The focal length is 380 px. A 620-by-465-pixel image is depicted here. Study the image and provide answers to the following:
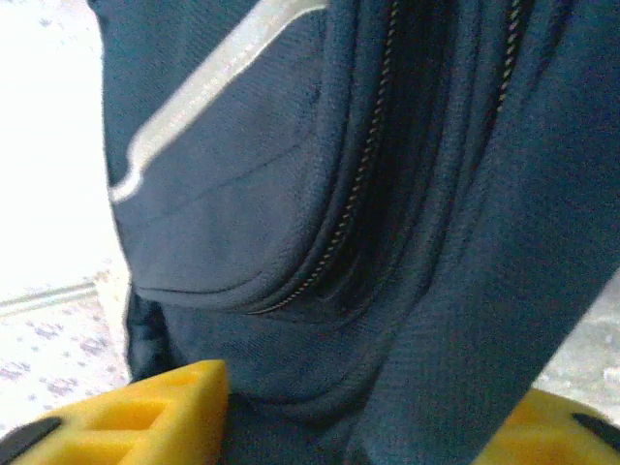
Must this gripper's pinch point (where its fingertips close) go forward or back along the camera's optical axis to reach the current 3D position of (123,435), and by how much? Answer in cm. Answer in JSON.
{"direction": "back", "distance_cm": 3.4}

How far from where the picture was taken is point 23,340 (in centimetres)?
70.9

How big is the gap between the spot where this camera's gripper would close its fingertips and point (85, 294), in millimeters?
857

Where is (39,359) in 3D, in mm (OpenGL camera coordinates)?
(-512, -240, -702)

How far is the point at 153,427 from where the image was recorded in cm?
6.2

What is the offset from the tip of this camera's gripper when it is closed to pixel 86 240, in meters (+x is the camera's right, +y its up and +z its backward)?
(-0.417, 0.019, -0.600)

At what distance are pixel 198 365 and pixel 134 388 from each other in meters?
0.014

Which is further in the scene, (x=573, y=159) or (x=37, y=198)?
(x=37, y=198)

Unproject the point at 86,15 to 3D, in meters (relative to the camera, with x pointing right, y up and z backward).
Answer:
(-0.235, 0.225, -0.390)

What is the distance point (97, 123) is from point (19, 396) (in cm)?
51.5

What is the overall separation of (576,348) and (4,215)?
2.297ft

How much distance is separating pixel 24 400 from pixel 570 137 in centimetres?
87.1

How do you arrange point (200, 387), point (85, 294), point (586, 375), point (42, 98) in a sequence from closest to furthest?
1. point (200, 387)
2. point (586, 375)
3. point (42, 98)
4. point (85, 294)

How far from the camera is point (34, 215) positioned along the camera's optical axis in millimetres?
585

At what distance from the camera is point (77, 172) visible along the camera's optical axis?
0.557m

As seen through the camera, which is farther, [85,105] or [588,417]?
[85,105]

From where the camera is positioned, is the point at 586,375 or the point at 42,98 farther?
the point at 42,98

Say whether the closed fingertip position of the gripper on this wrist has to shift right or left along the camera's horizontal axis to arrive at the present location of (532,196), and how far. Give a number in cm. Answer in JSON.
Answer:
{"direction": "right", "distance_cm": 2.9}

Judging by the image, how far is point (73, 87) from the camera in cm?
44.8

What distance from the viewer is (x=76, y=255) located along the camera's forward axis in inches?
28.06

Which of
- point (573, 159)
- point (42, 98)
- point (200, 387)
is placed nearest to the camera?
point (573, 159)

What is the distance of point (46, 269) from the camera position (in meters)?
0.705

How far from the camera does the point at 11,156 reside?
48.5 centimetres

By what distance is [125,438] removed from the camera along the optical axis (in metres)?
0.059

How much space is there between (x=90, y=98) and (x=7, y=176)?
0.168 metres

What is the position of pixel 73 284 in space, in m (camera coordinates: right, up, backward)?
(-0.501, -0.110, -0.786)

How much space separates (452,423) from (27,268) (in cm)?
82.8
